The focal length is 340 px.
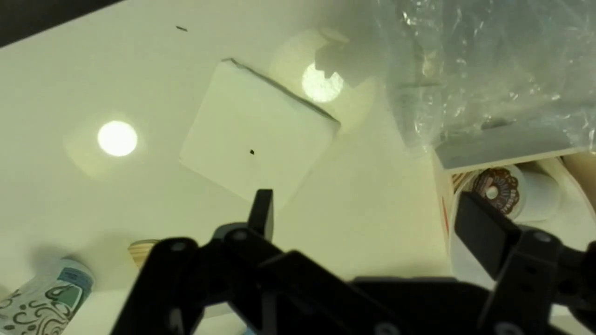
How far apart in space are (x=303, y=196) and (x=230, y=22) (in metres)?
0.18

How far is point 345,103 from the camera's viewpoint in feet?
0.98

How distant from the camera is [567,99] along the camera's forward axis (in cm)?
27.1

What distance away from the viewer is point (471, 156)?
25.5cm

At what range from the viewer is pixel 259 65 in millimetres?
297

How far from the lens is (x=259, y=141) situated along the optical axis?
329mm

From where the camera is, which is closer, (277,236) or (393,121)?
(393,121)

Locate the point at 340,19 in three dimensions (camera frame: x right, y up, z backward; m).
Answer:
(0.032, 0.119, -0.270)

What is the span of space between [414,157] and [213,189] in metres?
0.21

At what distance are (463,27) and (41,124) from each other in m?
0.41

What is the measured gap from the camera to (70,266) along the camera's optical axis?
0.44 meters

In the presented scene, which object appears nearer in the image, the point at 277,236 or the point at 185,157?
the point at 185,157

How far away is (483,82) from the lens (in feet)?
0.89

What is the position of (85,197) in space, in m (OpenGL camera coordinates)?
(-0.250, -0.032, -0.398)

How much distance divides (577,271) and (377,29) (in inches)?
8.50

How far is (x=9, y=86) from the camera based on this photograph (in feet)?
1.14

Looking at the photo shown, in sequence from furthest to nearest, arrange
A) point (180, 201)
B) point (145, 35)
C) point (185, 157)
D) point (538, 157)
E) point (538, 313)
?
1. point (180, 201)
2. point (185, 157)
3. point (145, 35)
4. point (538, 157)
5. point (538, 313)

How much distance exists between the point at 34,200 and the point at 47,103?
139mm

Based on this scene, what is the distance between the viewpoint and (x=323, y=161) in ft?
1.08

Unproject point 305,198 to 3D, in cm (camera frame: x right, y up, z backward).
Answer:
(0.5, -3.0, -35.3)

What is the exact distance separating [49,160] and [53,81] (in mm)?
98

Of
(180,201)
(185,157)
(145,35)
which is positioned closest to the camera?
(145,35)

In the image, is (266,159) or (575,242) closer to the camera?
(575,242)
